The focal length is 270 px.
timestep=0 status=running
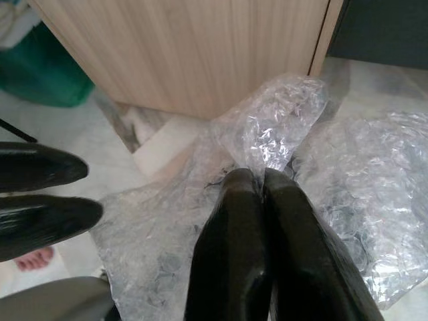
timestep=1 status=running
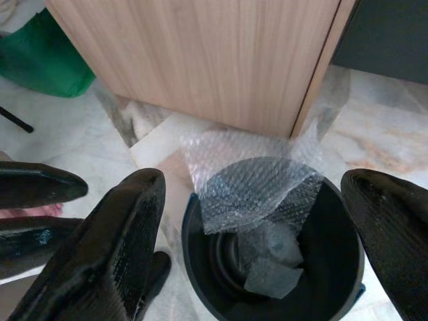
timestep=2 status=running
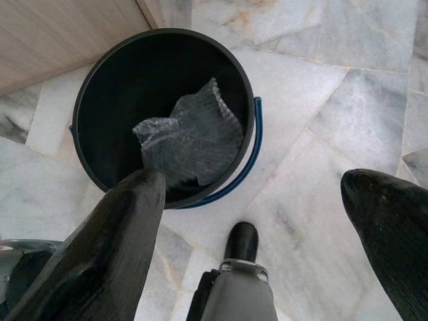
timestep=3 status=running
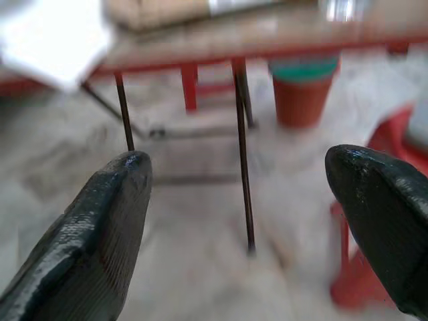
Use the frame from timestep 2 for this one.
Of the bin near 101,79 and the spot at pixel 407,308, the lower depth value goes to the spot at pixel 407,308.
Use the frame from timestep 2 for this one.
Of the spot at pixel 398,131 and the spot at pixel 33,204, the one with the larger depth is the spot at pixel 33,204.
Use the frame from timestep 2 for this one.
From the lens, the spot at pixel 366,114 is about 64.6 cm away.
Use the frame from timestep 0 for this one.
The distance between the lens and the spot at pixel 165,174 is 81.2 cm.
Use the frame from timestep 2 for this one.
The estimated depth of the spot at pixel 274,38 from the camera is 70.0 cm.
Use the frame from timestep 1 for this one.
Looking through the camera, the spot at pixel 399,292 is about 7.2 cm away.
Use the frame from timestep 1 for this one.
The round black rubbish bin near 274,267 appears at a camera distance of 64.9 cm.
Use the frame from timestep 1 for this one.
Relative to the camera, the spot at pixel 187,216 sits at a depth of 46.9 cm.
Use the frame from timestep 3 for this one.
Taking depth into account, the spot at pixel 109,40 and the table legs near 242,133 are 50.4 cm apart.
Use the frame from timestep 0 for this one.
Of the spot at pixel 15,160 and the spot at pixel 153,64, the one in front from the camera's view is the spot at pixel 15,160.
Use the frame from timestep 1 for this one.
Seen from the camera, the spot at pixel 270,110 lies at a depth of 60.2 cm.
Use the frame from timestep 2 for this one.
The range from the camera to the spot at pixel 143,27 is 61.5 cm.
